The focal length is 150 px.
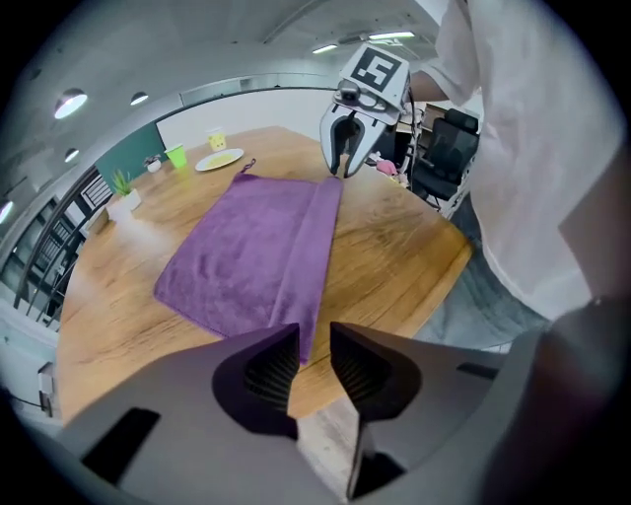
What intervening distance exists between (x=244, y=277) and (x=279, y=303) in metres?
0.052

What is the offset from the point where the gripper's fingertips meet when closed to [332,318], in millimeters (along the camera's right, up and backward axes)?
(10, -12, -27)

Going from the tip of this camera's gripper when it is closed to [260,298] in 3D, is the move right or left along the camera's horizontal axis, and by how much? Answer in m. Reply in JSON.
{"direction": "left", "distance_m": 0.063}

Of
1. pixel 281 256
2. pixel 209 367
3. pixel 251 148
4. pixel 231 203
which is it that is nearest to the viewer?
pixel 209 367

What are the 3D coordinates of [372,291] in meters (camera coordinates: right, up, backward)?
(0.064, -0.044, -0.154)

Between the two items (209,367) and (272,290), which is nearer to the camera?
(209,367)

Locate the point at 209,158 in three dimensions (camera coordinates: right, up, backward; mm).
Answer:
(-343, 307, -378)

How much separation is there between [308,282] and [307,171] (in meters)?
0.268

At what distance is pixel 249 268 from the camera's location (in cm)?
16.5

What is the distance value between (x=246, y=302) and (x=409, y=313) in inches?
6.86

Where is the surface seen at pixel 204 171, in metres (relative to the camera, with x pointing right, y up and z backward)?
(-0.315, 0.232, -0.338)

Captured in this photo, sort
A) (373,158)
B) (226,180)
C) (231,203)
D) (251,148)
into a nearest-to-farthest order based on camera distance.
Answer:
(231,203), (226,180), (251,148), (373,158)

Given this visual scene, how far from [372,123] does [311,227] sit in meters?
0.182

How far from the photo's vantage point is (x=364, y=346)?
0.065 m

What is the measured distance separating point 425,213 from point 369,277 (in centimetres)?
19.6

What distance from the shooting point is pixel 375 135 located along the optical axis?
177 millimetres

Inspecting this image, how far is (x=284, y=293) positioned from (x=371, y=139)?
24.2 cm

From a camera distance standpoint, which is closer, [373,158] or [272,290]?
[272,290]

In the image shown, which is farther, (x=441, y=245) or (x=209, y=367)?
(x=441, y=245)

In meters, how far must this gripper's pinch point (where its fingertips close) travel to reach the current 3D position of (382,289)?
0.082

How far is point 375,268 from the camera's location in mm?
171

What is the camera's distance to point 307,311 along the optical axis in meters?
0.139

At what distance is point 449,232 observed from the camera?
0.213 metres

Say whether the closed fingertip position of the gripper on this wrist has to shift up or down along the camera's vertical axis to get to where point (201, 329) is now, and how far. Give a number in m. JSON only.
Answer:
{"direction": "down", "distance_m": 0.029}

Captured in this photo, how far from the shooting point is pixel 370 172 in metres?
0.325

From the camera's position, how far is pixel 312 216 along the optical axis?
21.7cm

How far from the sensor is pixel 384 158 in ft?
3.332
